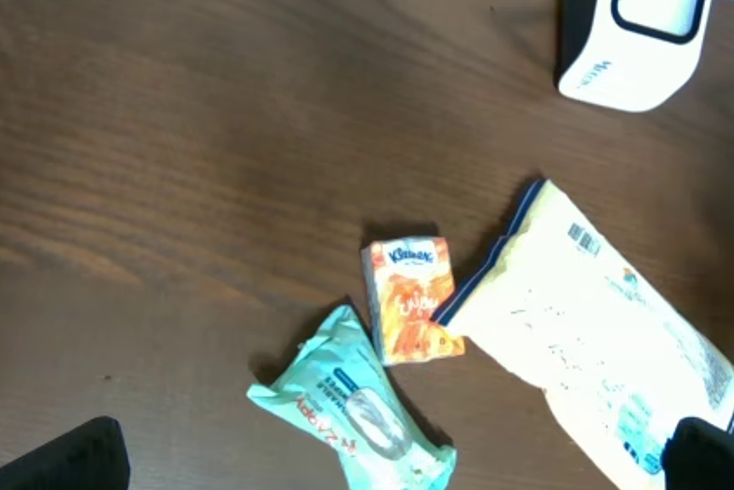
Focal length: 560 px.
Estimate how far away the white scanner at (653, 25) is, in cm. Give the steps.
Actual size ≈ 9.9 cm
Edge pixels: (562, 20), (704, 28)
Size in the image = √((704 − 562)² + (28 − 20)²) = 142 px
Distance from the camera = focal length × actual size / size in the image = 560 × 9.9 / 142 = 39.0 cm
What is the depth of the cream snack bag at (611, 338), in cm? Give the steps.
Actual size ≈ 11.0 cm
Edge pixels: (550, 405), (655, 291)
Size in the image = √((655 − 550)² + (405 − 291)²) = 155 px
Distance from the camera = focal length × actual size / size in the image = 560 × 11.0 / 155 = 39.7 cm
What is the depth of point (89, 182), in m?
0.330
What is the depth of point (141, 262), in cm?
32.9
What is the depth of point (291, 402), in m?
0.306
